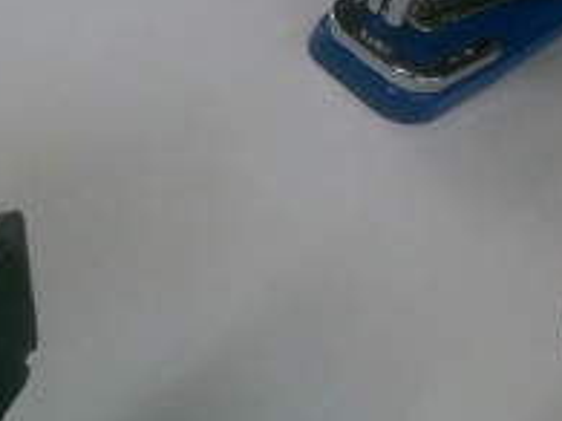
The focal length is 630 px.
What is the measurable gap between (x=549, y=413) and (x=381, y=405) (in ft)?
0.142

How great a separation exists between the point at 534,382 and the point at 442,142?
0.086 meters

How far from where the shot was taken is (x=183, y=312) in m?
0.161

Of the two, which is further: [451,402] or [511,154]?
[511,154]

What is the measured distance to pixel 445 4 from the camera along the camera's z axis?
22.0cm

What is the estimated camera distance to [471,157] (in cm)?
21.6

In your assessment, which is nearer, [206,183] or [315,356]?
[315,356]

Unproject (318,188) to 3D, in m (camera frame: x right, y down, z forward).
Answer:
(0.011, -0.007, 0.195)

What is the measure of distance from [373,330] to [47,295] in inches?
3.36

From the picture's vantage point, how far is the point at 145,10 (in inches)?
9.33

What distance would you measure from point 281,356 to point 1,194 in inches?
3.57

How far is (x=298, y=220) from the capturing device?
0.612 feet

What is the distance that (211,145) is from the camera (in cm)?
19.9

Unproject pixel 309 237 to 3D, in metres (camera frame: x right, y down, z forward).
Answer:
(0.008, 0.008, 0.183)

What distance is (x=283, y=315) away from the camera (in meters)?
0.166

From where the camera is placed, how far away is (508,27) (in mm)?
245

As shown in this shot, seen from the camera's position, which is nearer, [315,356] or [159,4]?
[315,356]
